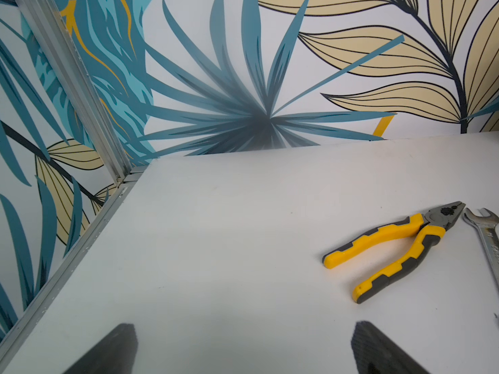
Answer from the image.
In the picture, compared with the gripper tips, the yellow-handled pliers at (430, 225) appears higher.
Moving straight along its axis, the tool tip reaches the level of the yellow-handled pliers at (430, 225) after 13.9 centimeters.
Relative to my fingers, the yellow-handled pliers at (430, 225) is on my right.
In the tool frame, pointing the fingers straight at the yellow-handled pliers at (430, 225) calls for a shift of 19.5 centimeters to the right and 4.0 centimeters down.
